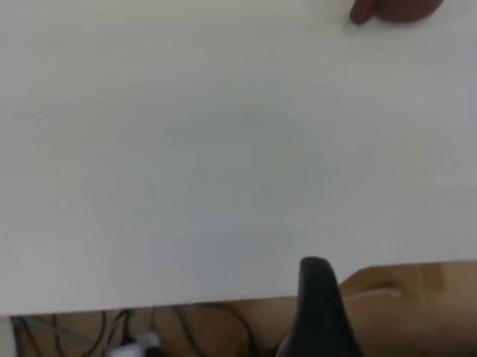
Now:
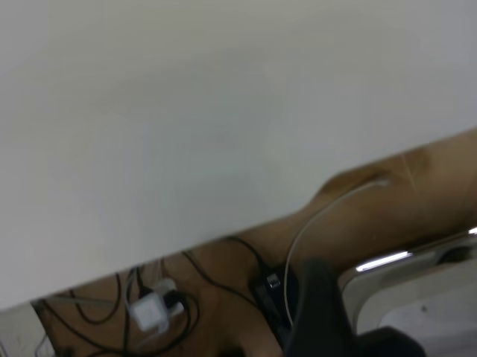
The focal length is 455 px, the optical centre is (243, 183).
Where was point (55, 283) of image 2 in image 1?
[65, 301]
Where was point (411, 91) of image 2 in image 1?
[459, 206]
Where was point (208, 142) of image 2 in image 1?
[252, 202]
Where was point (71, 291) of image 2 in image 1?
[54, 319]
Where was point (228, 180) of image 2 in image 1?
[262, 243]
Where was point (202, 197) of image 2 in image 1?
[232, 253]
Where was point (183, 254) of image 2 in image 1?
[176, 312]
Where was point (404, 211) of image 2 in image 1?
[409, 328]
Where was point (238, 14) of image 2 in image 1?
[310, 94]
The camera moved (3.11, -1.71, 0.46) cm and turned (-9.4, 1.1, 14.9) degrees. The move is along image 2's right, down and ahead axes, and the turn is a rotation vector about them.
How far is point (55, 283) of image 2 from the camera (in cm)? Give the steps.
Same point in image 1: (65, 301)
Lens distortion: small
With the camera's turn undone = (65, 301) rotated by (9.4, -1.1, -14.9) degrees = (87, 266)
Shift in x = 87 − 55 = 32 px
Pixels from centre = 87 − 243 = -156 px
Depth = (focal length × move right − pixels from centre × move ahead) / shift = (455 × 3.11 − (-156) × 0.46) / 32 = (1415.05 − (-71.76)) / 32 = 1486.81 / 32 = 46.5 cm
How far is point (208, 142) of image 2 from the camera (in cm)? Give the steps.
Same point in image 1: (252, 202)
Lens distortion: small
With the camera's turn undone = (252, 202) rotated by (9.4, -1.1, -14.9) degrees = (238, 126)
Shift in x = 238 − 208 = 30 px
Pixels from centre = 238 − 243 = -5 px
Depth = (focal length × move right − pixels from centre × move ahead) / shift = (455 × 3.11 − (-5) × 0.46) / 30 = (1415.05 − (-2.3)) / 30 = 1417.35 / 30 = 47.2 cm
